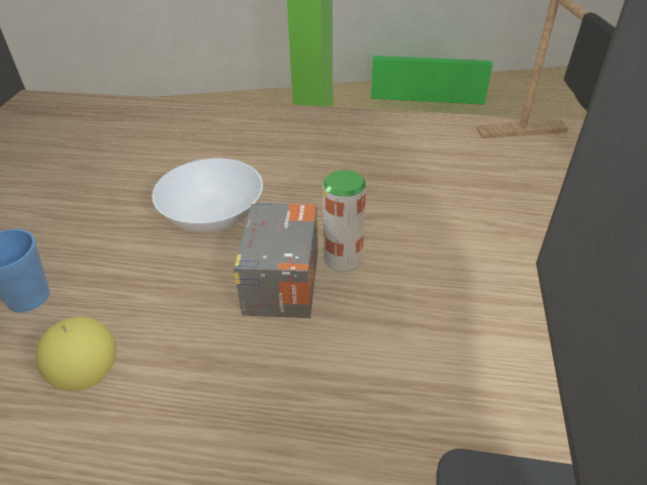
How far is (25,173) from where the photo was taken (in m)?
0.922

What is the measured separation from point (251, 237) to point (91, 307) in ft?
0.746

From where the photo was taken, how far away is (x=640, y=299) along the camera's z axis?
12.22 inches

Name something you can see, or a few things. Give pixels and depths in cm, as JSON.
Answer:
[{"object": "box", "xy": [278, 261], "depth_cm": 63.1}, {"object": "bowl", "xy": [207, 194], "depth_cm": 85.7}, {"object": "can", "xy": [344, 219], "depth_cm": 66.9}, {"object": "cup", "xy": [23, 274], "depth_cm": 65.0}]

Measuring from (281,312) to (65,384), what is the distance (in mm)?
248

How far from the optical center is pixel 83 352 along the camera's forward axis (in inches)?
22.12

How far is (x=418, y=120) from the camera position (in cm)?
103.4

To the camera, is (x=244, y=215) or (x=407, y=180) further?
(x=407, y=180)

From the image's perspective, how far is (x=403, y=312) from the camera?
679 mm

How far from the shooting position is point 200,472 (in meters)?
0.531

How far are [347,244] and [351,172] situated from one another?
9.1cm

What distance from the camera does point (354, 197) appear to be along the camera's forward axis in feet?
2.130

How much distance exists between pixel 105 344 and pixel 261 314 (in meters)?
0.182

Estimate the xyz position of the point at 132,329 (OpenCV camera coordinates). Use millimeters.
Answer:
(-232, 107, 665)

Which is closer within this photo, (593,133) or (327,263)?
(593,133)

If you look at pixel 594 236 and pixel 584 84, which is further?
pixel 584 84

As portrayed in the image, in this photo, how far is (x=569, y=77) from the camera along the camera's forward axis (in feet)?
2.621

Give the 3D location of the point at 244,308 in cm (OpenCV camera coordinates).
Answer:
(-9.7, 8.1, 66.9)
